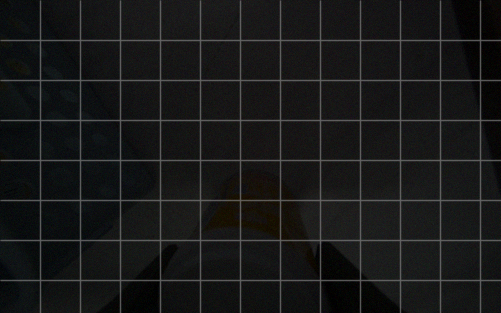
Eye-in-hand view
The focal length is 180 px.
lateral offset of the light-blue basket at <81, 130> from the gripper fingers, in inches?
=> Probably 3.9 inches left.
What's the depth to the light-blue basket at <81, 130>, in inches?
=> Depth: 4.1 inches.
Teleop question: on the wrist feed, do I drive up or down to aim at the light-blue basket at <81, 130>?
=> I'd say up.
